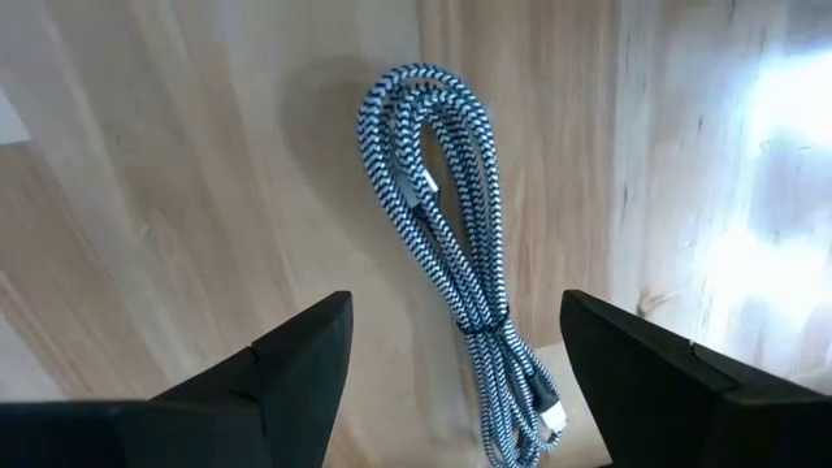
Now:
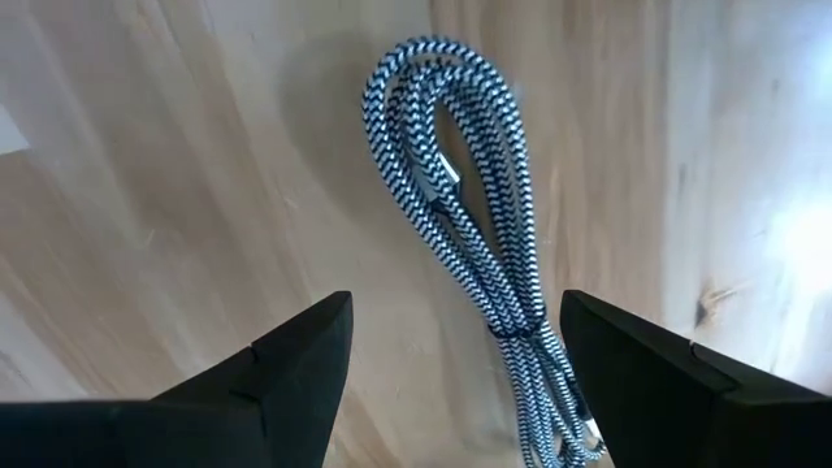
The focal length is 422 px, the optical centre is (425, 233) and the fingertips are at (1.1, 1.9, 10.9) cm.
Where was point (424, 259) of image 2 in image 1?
[401, 259]
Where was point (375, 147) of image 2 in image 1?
[367, 156]
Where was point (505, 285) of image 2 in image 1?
[474, 285]
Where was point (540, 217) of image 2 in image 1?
[506, 226]
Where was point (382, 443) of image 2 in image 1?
[353, 440]
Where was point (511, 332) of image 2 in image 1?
[478, 328]
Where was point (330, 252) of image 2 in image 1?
[316, 251]
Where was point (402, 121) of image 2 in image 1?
[391, 135]
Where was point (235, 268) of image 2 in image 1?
[224, 265]
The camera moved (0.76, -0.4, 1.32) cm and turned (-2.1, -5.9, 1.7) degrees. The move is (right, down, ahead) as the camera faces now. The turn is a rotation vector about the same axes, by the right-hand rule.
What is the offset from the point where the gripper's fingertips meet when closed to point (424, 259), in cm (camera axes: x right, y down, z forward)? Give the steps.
Match in image 1: (401, 259)
Lens distortion: small
Corrected for the turn = (401, 259) rotated by (2.1, 5.9, -1.7) degrees = (445, 244)
Shift in x = 445 - 424 = 21 px
Pixels from centre = 445 - 425 = 20 px
Depth = (focal length × move right - pixels from centre × move ahead) / shift = (422 × 0.76 - 20 × 1.32) / 21 = (320.72 - 26.4) / 21 = 294.32 / 21 = 14.0 cm
Right of the camera = (x - centre x) × depth / focal length = (424 - 425) × 14.0 / 422 = 0.0 cm
Down from the camera = (y - centre y) × depth / focal length = (259 - 233) × 14.0 / 422 = 0.9 cm
Offset = (right, down, depth) - fingertips = (0.0, 0.9, 14.0) - (1.1, 1.9, 10.9) = (-1.1, -1.0, 3.1) cm
Between the fingers? no
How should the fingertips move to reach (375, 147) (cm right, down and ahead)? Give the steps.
Match in image 1: (367, 156)
Lens distortion: small
Corrected for the turn = (367, 156) rotated by (2.1, 5.9, -1.7) degrees = (408, 142)
Shift in x = 408 - 375 = 33 px
Pixels from centre = 408 - 425 = -17 px
Depth = (focal length × move right - pixels from centre × move ahead) / shift = (422 × 0.76 - (-17) × 1.32) / 33 = (320.72 - (-22.44)) / 33 = 343.16 / 33 = 10.4 cm
Right of the camera = (x - centre x) × depth / focal length = (375 - 425) × 10.4 / 422 = -1.2 cm
Down from the camera = (y - centre y) × depth / focal length = (147 - 233) × 10.4 / 422 = -2.1 cm
Offset = (right, down, depth) - fingertips = (-1.2, -2.1, 10.4) - (1.1, 1.9, 10.9) = (-2.3, -4.0, -0.5) cm
Between the fingers? no
